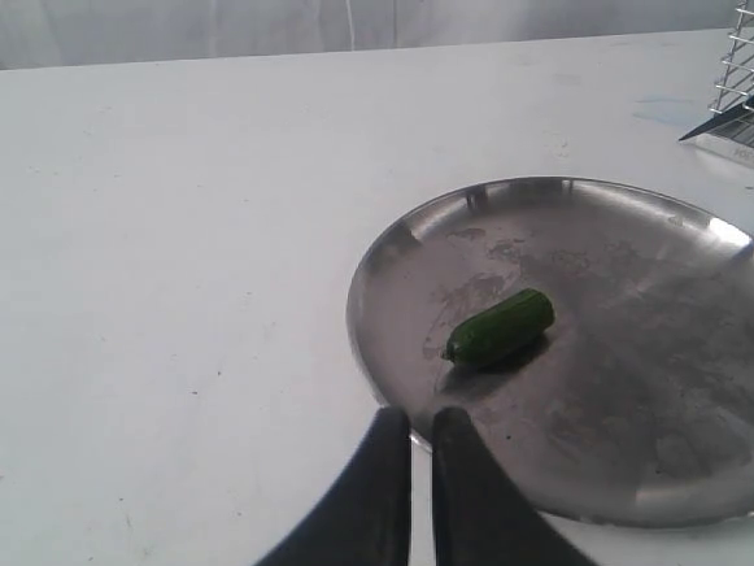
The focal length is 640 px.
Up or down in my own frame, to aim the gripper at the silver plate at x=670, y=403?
down
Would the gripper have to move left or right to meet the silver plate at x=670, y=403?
right
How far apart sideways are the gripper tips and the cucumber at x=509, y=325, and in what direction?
right 46 millimetres
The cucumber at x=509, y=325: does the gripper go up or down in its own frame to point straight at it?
down
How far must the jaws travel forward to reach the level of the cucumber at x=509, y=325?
~191 millimetres
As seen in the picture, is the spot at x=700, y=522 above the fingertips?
no
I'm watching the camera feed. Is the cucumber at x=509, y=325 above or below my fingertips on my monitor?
above
